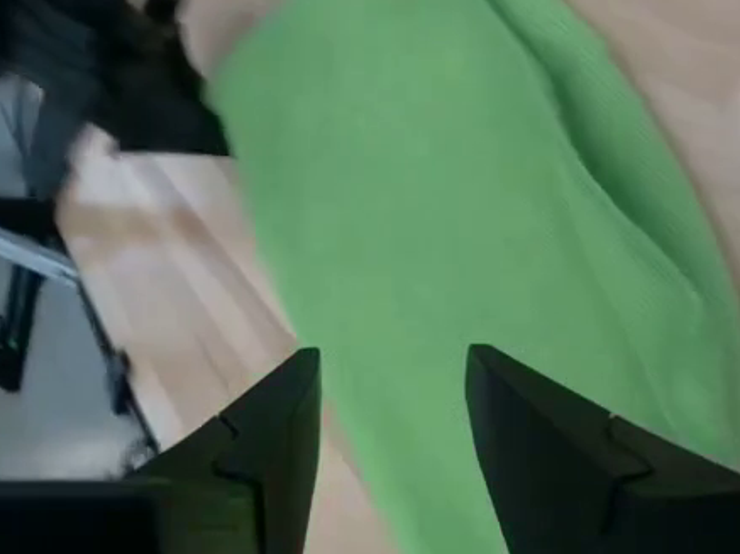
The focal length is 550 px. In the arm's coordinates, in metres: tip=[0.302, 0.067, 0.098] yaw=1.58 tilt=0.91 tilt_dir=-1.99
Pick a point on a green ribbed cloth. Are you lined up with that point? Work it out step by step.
Green ribbed cloth: at (478, 212)
Going straight down, the gripper lands at: (624, 328)
Offset right in the image ≈ -0.058 m
Offset up in the image ≈ 0.042 m
Image right, in the arm's axes = (cos(yaw), sin(yaw)) = (cos(1.58), sin(1.58)) = (-0.009, 1.000)
Image up, in the arm's axes = (-sin(yaw), cos(yaw)) = (-1.000, -0.009)
Move = offset right · image right + offset up · image up = -0.058 · (-0.009, 1.000) + 0.042 · (-1.000, -0.009) = (-0.041, -0.058) m
Goal = tip + move = (0.302, 0.067) + (-0.041, -0.058) = (0.261, 0.009) m
Distance to move = √((-0.041)² + (-0.058)²) = 0.071 m
Lined up (within 0.02 m)? 0.071 ≥ 0.02, so no
